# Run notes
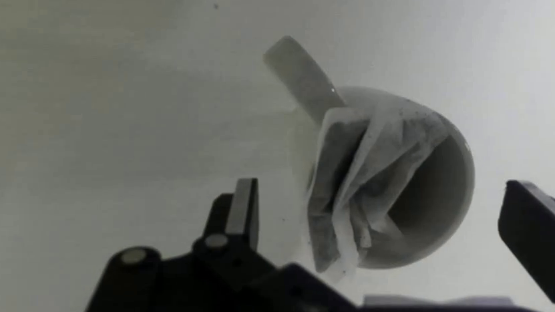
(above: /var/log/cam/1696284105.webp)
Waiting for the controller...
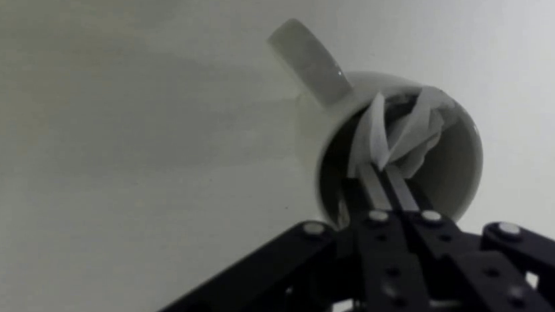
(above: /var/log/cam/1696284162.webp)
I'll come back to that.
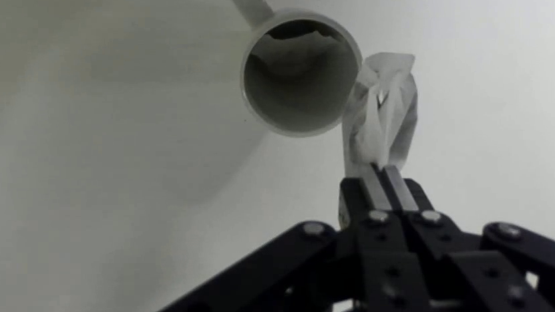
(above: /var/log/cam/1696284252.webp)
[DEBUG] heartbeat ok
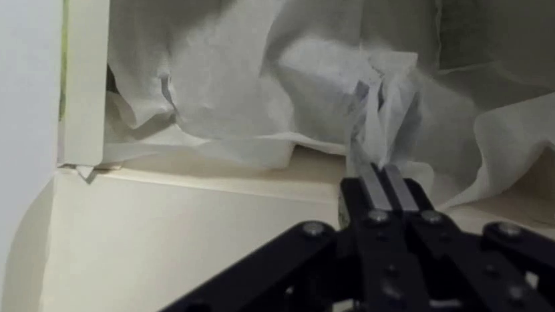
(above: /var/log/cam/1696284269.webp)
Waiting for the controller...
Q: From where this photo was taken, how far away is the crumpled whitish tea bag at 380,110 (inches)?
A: 6.7 inches
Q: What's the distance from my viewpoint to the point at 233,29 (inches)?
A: 8.9 inches
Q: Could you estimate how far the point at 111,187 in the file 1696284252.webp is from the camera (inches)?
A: 16.4 inches
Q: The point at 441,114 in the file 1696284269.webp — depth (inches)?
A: 9.6 inches
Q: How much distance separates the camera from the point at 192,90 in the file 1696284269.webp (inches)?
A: 9.7 inches
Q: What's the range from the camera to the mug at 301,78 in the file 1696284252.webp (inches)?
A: 14.5 inches
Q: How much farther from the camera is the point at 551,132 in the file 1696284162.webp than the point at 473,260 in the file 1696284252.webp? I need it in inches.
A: 8.6 inches
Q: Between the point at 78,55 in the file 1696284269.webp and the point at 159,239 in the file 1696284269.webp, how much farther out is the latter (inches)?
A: 1.2 inches
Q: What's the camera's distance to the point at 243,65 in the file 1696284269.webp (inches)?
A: 8.9 inches
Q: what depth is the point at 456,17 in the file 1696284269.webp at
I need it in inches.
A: 10.1 inches
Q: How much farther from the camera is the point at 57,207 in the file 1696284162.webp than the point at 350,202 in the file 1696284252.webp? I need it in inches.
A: 6.0 inches
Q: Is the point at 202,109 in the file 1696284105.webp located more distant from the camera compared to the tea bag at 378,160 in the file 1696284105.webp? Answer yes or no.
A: yes
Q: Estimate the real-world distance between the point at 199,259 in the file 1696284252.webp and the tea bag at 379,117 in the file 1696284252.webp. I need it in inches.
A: 12.6 inches
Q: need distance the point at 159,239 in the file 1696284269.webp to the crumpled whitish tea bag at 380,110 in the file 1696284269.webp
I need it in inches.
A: 4.8 inches
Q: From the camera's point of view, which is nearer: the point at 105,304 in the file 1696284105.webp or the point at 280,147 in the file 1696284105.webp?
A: the point at 105,304 in the file 1696284105.webp
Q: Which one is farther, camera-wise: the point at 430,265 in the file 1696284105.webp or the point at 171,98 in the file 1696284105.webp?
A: the point at 430,265 in the file 1696284105.webp
